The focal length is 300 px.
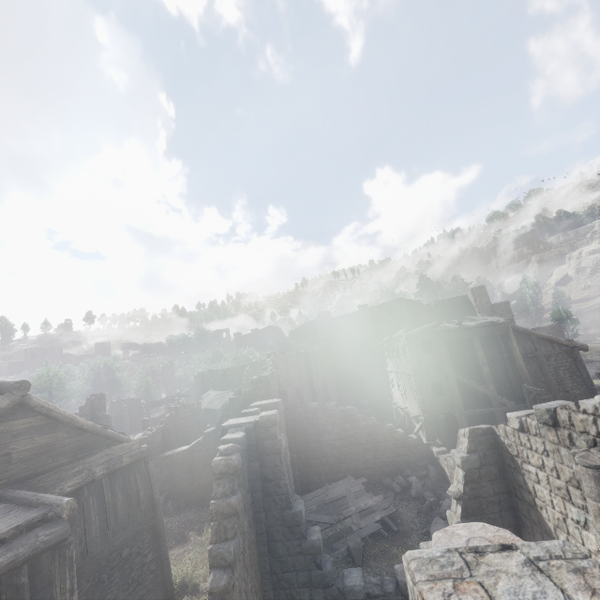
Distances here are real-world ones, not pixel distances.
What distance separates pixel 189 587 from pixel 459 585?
14.5m

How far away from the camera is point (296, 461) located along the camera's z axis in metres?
19.2

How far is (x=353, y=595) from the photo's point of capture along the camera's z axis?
9898 millimetres

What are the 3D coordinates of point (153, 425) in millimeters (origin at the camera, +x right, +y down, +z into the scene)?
(-22191, 18930, 45375)

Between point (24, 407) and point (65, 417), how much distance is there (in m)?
1.23

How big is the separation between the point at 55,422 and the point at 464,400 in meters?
23.3

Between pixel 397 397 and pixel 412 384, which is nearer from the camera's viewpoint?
pixel 412 384

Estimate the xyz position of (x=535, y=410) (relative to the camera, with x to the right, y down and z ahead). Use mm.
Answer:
(6337, 2960, 8062)

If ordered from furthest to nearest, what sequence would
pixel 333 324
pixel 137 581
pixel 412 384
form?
pixel 333 324 → pixel 412 384 → pixel 137 581

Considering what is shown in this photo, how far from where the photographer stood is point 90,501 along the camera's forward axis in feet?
32.7

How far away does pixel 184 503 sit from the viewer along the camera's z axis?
64.1ft

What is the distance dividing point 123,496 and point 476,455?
41.9ft

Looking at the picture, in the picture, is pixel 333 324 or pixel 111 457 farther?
pixel 333 324

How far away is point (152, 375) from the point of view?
74.3 meters

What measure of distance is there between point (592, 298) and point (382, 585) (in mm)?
98893

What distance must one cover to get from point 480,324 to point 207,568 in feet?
66.8

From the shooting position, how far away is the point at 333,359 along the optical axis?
37.3m

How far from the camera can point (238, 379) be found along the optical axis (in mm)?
41500

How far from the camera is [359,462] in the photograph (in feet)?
62.7

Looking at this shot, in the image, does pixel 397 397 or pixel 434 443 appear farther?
pixel 397 397

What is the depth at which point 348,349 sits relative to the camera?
37.3 m

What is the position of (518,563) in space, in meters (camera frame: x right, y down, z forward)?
(1.57, 1.90, 2.15)

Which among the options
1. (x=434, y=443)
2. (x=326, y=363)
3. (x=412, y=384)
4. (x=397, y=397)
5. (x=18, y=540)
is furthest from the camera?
(x=326, y=363)
